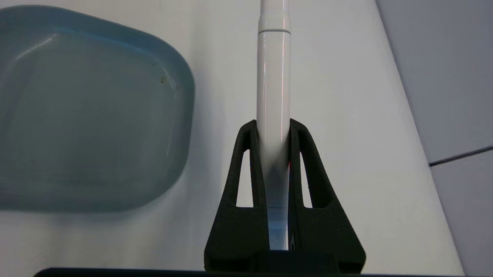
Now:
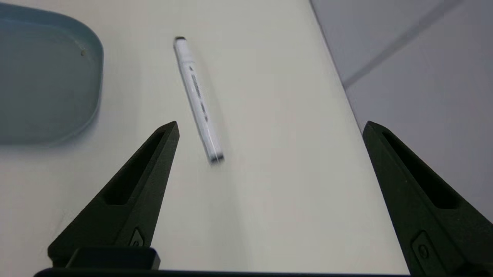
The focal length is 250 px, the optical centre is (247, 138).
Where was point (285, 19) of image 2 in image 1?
[365, 73]
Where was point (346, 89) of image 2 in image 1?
[432, 169]
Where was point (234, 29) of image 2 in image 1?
[312, 75]
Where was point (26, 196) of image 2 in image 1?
out of view
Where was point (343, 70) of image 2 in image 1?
[430, 148]
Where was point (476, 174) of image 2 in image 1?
out of view
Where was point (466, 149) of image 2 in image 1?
out of view
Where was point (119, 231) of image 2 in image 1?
on the gripper
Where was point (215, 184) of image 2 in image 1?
out of view
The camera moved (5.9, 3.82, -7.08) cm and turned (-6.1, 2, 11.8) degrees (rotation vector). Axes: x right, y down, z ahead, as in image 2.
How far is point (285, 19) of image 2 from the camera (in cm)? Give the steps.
Match in image 1: (365, 73)
Lens distortion: small
Without the rotation = (365, 73) rotated by (6.1, -2, -11.8) degrees = (340, 22)
Shift in x = 340 - 285 = 55 px
Pixels from centre = 340 - 247 = 93 px
Depth = (focal length * move right - pixels from centre * move ahead) / shift = (250 * 5.9 - 93 * (-7.08)) / 55 = (1475 - (-658.44)) / 55 = 2133.44 / 55 = 38.8 cm
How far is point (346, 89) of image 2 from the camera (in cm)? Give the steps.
Match in image 1: (432, 169)
Lens distortion: small
Without the rotation = (432, 169) rotated by (6.1, -2, -11.8) degrees = (419, 105)
Shift in x = 419 - 346 = 73 px
Pixels from centre = 419 - 247 = 172 px
Depth = (focal length * move right - pixels from centre * move ahead) / shift = (250 * 5.9 - 172 * (-7.08)) / 73 = (1475 - (-1217.76)) / 73 = 2692.76 / 73 = 36.9 cm
